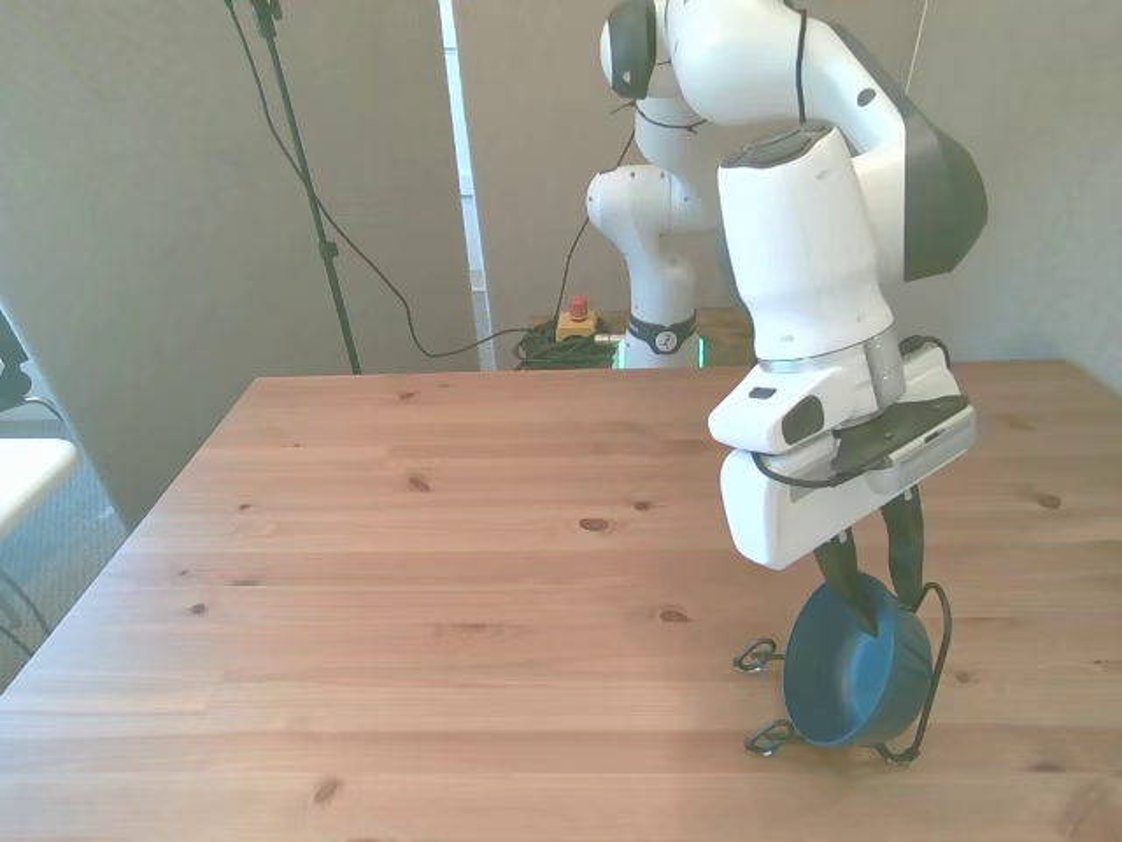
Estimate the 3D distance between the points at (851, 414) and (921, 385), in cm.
8.5
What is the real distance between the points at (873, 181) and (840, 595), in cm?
28.8
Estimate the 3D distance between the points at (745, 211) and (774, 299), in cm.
5.6
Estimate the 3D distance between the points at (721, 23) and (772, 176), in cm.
27.4
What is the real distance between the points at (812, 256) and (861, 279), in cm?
3.6
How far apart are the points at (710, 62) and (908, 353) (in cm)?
30.6
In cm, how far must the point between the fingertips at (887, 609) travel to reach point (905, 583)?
2.5
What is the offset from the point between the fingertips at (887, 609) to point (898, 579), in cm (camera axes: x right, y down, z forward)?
1.3, -2.0, 1.1
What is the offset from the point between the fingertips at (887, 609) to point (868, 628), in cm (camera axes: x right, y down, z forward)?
-2.4, 0.8, -2.1
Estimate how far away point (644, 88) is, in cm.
77.3
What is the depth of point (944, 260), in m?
0.473
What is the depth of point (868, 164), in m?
0.476
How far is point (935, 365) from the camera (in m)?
0.480
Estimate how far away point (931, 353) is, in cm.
49.6
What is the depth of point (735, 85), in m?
0.597
